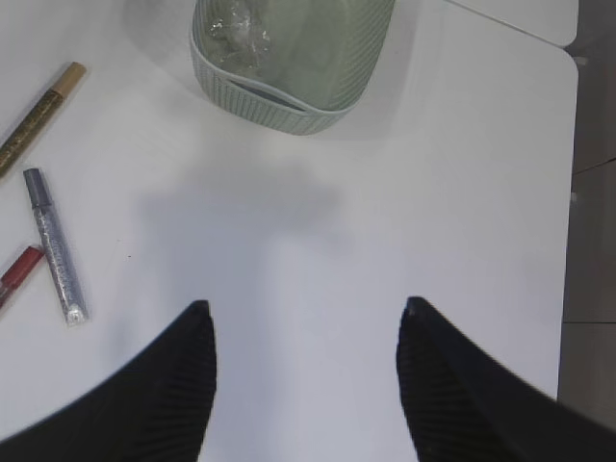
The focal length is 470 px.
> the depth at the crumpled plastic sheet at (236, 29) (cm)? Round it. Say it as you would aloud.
Forty-three centimetres.
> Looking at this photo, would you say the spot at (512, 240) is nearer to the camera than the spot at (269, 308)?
No.
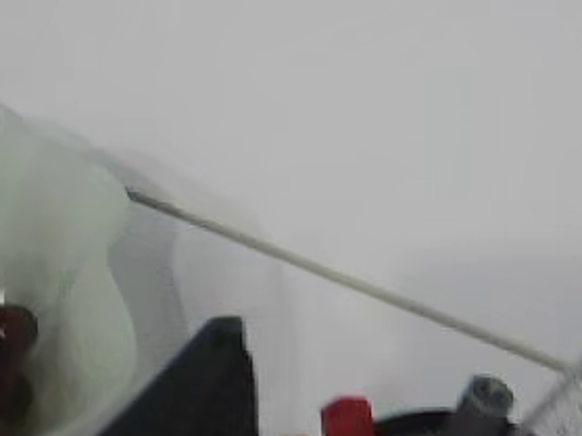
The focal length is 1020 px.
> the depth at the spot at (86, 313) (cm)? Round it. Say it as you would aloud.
Thirty-six centimetres.
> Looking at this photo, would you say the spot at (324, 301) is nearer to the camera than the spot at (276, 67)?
Yes.
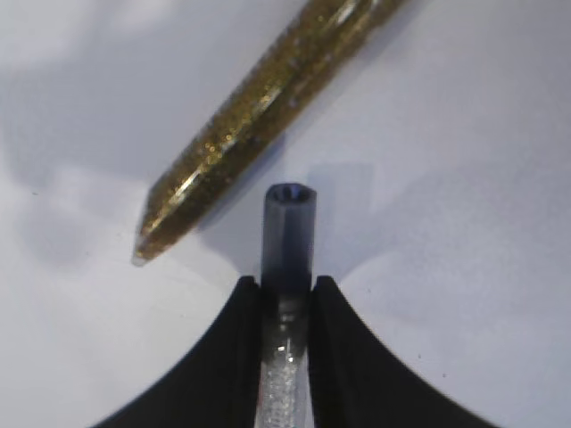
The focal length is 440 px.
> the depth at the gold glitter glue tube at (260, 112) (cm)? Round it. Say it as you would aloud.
Nine centimetres.
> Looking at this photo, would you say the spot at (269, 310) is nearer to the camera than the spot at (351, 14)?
No.
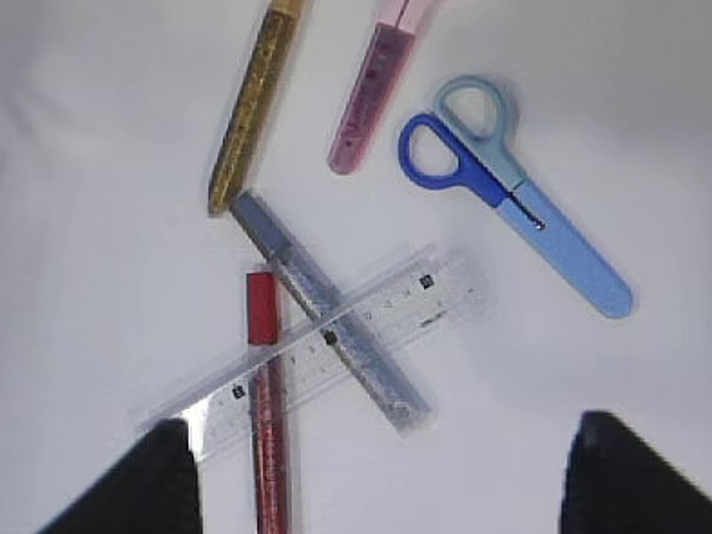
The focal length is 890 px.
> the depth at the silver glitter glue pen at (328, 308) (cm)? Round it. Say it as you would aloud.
Forty centimetres.
